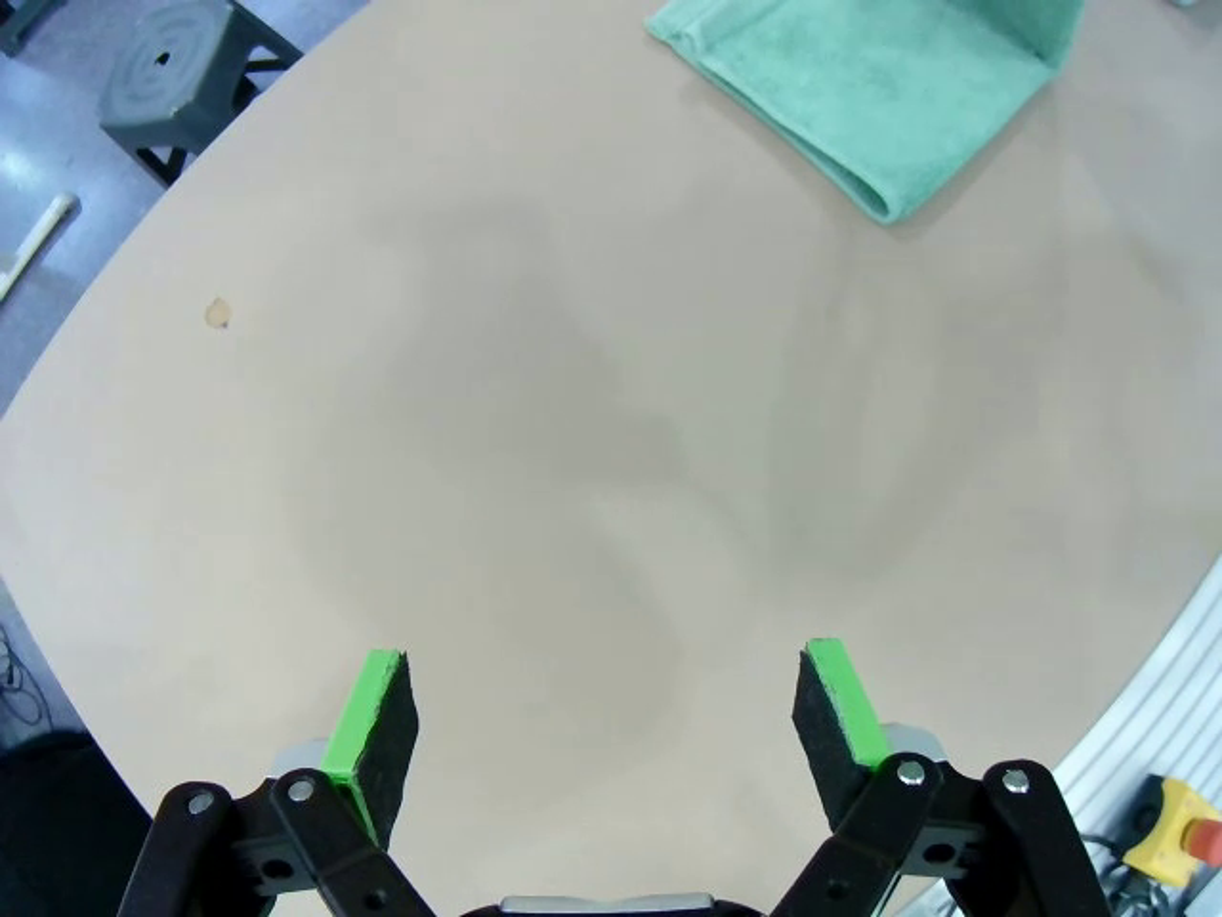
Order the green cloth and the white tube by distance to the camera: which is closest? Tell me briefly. The green cloth, it seems.
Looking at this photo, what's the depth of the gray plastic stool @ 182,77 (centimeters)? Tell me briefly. Close to 83.8 cm.
